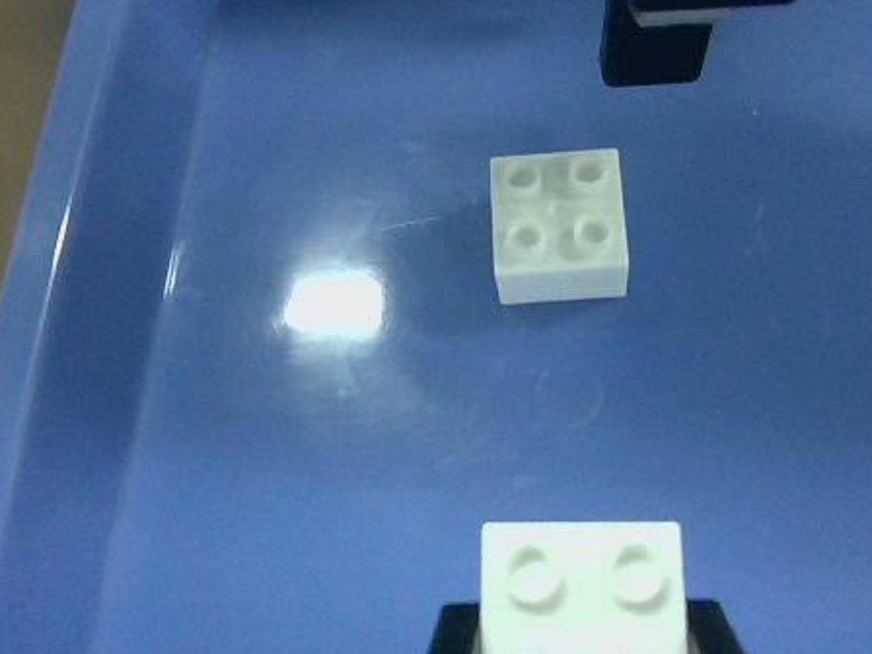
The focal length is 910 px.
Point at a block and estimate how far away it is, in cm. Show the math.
Pixel: (581, 596)
Endpoints: (481, 630), (686, 630)
Size in pixels = 686 - 481 = 205 px
True size ~ 3.2 cm
Distance from the camera = focal length * true size / size in pixels = 910 * 3.2 / 205 = 14.2 cm
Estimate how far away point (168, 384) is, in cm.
23.1
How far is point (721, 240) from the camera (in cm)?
23.2
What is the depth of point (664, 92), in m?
0.248
